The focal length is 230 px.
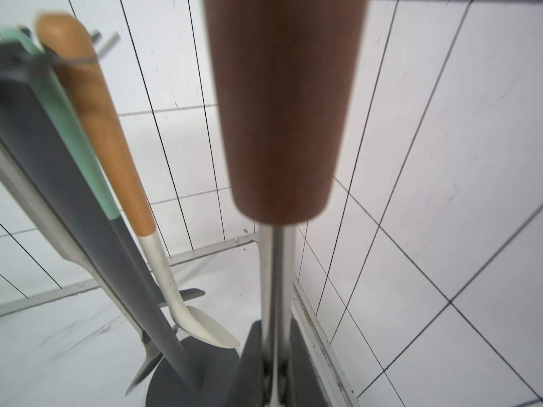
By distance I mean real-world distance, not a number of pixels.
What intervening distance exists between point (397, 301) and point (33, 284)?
63.1 cm

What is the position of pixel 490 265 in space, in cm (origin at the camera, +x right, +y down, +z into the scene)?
(13.9, 3.7, 14.3)

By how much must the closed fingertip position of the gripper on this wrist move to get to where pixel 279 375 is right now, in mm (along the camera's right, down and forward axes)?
(1, -1, -25)

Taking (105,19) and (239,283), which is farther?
(239,283)

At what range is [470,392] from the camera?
176mm

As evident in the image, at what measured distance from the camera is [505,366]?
148 mm

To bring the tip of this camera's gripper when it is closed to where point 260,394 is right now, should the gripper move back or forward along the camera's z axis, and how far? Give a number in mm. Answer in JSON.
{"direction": "back", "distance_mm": 34}

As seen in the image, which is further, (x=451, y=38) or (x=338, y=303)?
(x=338, y=303)

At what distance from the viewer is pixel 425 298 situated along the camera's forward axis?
0.199 metres

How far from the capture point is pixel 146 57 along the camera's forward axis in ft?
1.027

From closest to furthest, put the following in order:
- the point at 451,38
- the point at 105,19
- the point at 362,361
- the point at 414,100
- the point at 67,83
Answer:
the point at 67,83
the point at 451,38
the point at 414,100
the point at 105,19
the point at 362,361

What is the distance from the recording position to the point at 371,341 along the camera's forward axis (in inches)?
11.57

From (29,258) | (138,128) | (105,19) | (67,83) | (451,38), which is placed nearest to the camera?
(67,83)

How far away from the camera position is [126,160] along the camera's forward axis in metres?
0.148

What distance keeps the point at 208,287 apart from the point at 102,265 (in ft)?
1.098

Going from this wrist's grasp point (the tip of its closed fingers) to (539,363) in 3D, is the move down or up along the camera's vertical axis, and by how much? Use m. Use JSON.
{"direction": "down", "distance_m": 0.035}

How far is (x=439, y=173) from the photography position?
0.162 m

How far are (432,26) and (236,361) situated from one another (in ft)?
1.449

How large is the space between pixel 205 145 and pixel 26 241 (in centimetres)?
34.3

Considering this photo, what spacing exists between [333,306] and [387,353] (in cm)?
11.7

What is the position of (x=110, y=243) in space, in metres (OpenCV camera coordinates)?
(-0.103, 0.024, 0.147)

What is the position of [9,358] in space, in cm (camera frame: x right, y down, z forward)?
(-41.8, 23.2, 36.7)

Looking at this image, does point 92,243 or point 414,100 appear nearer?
point 92,243

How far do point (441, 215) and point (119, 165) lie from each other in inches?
8.86

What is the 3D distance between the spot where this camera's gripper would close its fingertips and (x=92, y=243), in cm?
12.3

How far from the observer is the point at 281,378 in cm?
7.0

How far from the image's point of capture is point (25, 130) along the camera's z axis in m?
0.099
